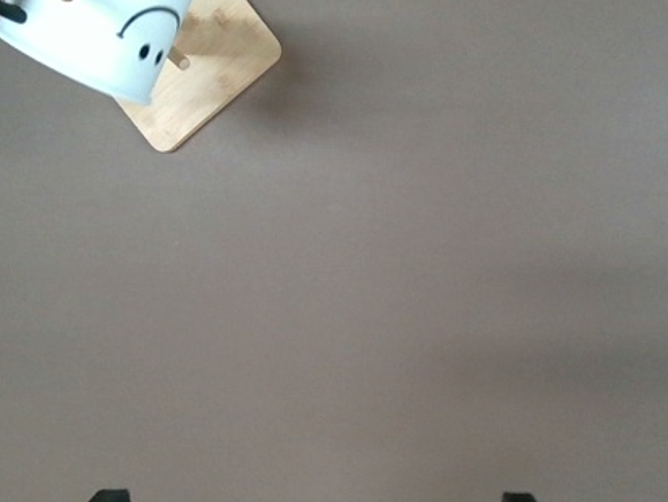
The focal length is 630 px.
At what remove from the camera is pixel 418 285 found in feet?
2.059

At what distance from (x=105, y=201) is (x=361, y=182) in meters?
0.264

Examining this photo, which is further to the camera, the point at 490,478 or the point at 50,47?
the point at 490,478

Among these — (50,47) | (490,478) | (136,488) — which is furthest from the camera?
(136,488)

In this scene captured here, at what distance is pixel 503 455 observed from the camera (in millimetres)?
634

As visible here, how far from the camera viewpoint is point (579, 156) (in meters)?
0.599

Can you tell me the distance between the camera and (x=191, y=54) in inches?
24.41

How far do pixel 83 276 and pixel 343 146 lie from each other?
30.4cm

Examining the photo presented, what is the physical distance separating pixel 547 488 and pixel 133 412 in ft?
1.467

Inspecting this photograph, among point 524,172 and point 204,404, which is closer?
point 524,172

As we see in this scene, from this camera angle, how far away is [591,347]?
614 millimetres

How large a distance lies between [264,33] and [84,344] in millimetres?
371

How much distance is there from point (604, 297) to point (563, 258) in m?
0.056

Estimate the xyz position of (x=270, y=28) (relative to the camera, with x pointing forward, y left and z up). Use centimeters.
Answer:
(61.9, 6.0, 21.4)

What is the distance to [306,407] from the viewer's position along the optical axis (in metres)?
0.652

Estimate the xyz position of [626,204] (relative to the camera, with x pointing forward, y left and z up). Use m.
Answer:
(0.598, -0.283, 0.044)

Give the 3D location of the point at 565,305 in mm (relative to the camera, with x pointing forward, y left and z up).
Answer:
(613, -230, -54)

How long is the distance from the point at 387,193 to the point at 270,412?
0.258 metres

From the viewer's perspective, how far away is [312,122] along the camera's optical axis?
62.4 cm

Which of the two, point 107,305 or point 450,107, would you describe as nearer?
point 450,107

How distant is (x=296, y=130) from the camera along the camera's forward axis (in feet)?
2.055

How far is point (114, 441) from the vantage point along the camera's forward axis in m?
0.679

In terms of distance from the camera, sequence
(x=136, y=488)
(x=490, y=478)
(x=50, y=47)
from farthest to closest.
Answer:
(x=136, y=488) > (x=490, y=478) > (x=50, y=47)
